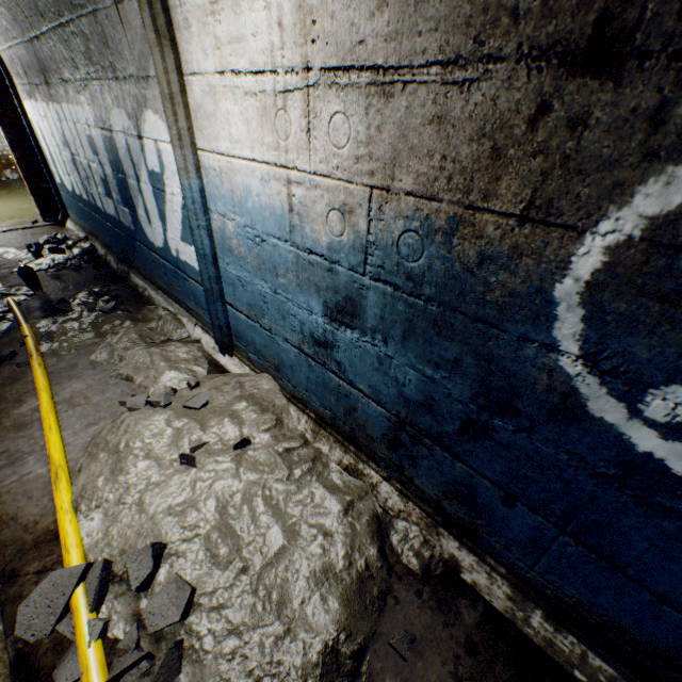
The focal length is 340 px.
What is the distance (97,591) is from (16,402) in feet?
5.73

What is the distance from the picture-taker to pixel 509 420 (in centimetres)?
119

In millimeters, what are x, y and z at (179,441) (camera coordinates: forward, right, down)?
(2098, -993, 619)

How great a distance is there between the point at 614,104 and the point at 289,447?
205cm

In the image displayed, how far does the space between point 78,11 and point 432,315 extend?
3.14m

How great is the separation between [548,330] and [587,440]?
1.18 feet

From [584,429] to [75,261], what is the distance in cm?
558

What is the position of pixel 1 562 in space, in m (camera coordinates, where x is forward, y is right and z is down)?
(1.62, -1.62, 1.05)

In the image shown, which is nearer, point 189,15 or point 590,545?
point 590,545

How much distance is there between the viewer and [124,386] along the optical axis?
2631 millimetres

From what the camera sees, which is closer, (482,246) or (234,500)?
(482,246)

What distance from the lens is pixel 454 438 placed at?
1.41m

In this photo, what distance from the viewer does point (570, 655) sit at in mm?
1341

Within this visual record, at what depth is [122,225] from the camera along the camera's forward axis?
3.65m

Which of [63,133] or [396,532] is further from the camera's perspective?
[63,133]

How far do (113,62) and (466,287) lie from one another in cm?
280

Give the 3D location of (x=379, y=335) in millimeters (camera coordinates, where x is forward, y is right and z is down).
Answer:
(1481, 169, -25)

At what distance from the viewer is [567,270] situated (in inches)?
34.9

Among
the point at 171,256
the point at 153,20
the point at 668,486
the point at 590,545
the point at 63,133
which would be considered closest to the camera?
the point at 668,486

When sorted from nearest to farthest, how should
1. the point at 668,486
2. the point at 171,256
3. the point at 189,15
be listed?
the point at 668,486
the point at 189,15
the point at 171,256

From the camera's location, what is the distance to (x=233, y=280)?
228 cm

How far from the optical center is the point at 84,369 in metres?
2.78

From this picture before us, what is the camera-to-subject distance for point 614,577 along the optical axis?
1.14 metres
